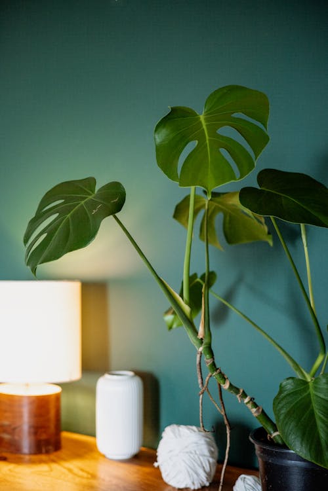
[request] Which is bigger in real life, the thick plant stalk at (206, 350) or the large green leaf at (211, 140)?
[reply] the thick plant stalk
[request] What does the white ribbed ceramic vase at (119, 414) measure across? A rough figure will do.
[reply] 0.1m
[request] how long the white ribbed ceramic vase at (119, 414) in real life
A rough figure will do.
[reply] 0.2m
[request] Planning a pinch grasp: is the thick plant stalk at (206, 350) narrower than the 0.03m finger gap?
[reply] yes
